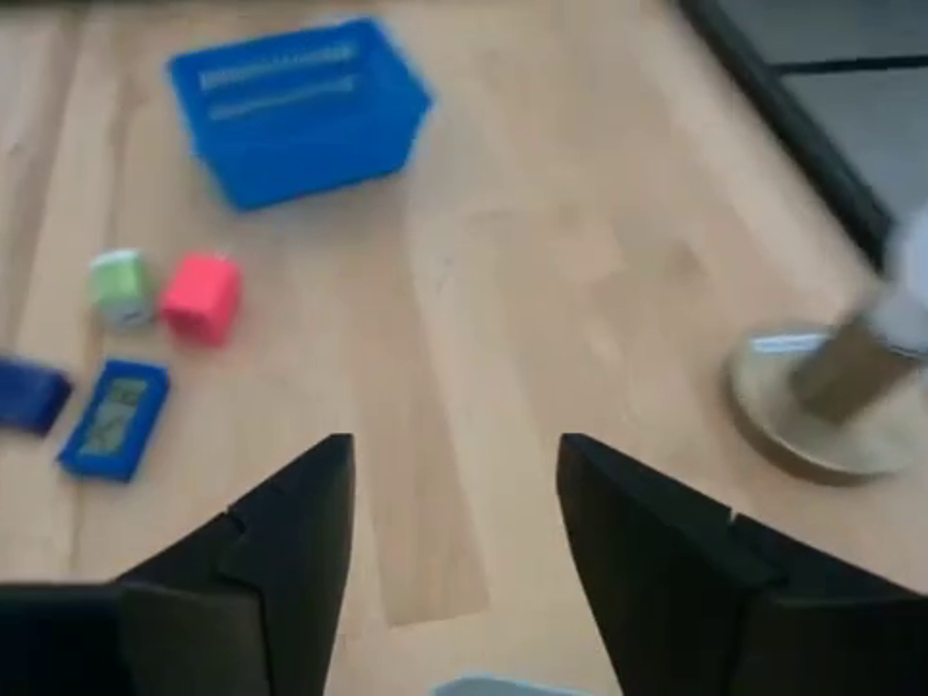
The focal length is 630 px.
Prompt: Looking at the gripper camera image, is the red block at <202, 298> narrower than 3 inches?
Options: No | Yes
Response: Yes

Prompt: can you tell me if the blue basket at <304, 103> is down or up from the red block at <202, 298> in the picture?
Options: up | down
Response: up

